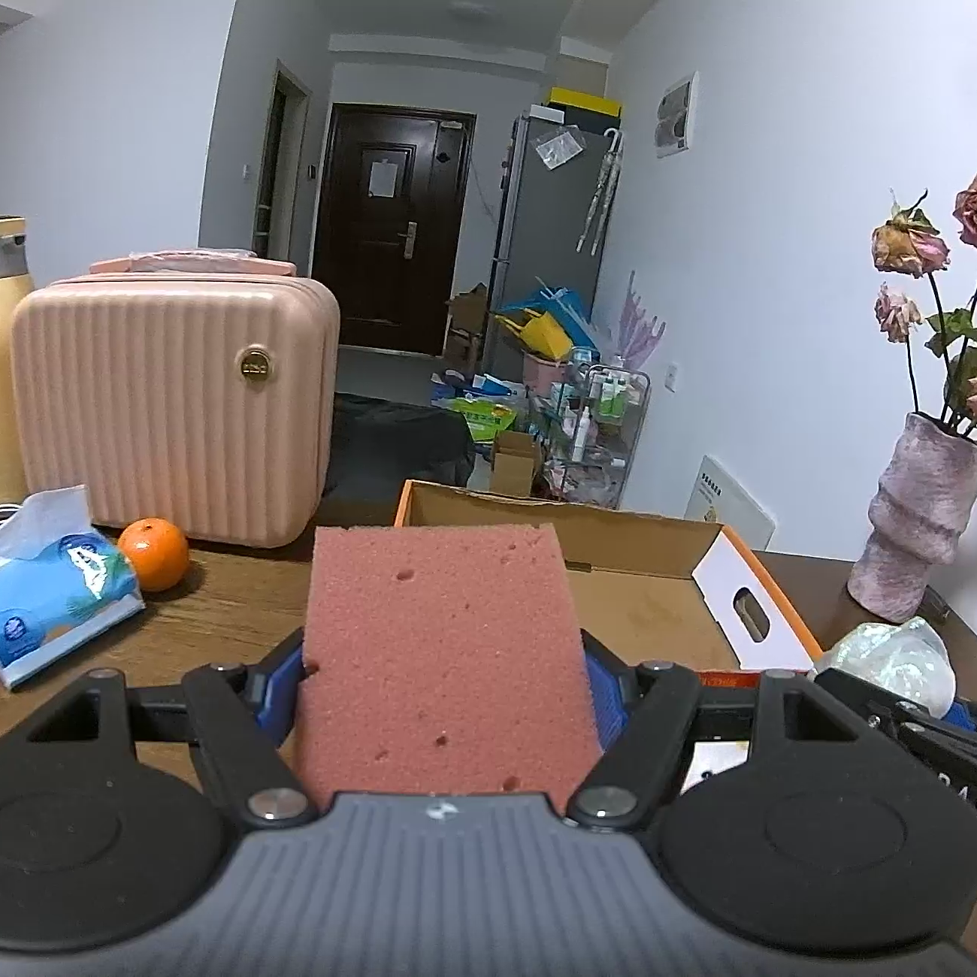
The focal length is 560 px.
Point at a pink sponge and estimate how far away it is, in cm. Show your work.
Position in the image: (445, 659)
Edge pixels: (306, 665), (584, 668)
Size in the image = sqrt((584 - 306)^2 + (668 - 665)^2) = 278 px
Actual size: about 6.3 cm
Depth = focal length * actual size / size in the image = 560 * 6.3 / 278 = 12.7 cm
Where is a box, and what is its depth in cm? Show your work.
Position in the image: (515, 452)
Edge pixels: (492, 462), (540, 466)
Size in the image = sqrt((540 - 492)^2 + (466 - 462)^2) = 48 px
Actual size: about 18.9 cm
Depth = focal length * actual size / size in the image = 560 * 18.9 / 48 = 220.5 cm
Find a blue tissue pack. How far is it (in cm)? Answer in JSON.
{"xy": [40, 602], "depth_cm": 30.7}
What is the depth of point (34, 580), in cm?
31.6
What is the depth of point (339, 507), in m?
0.60
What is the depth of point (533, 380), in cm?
269.7
